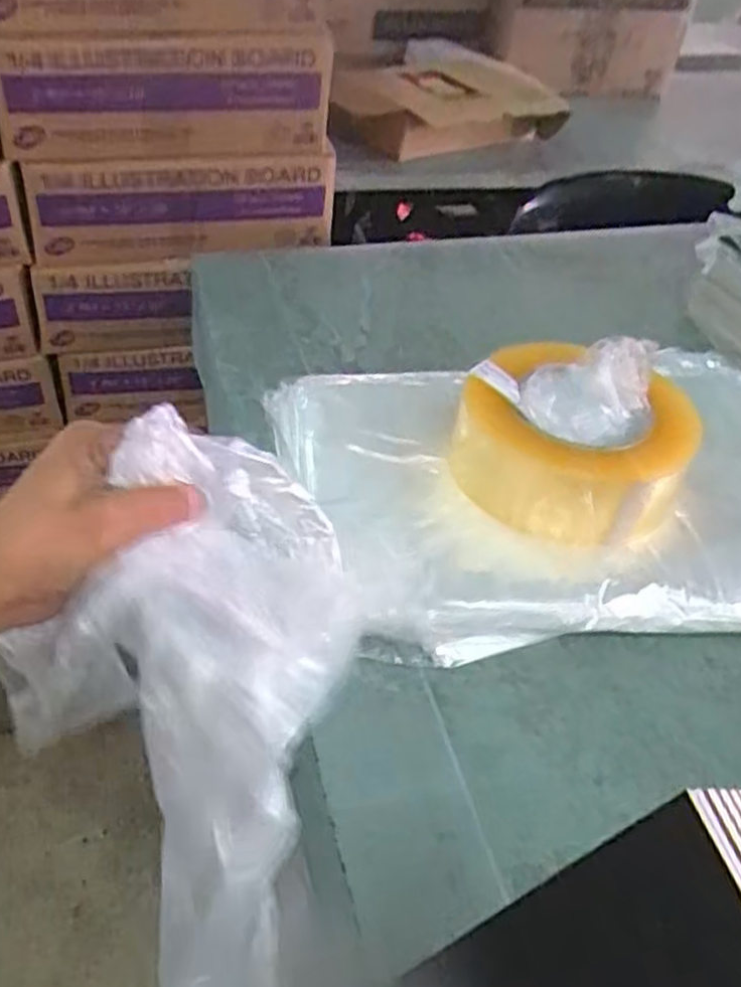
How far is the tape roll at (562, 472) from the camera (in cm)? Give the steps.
Edges: (450, 444), (701, 444)
Physical span: about 14.9 cm
Apparent span = 701 - 450 = 251 px
Focal length: about 810 px
Depth = focal length * physical span / apparent span = 810 * 14.9 / 251 = 48.1 cm
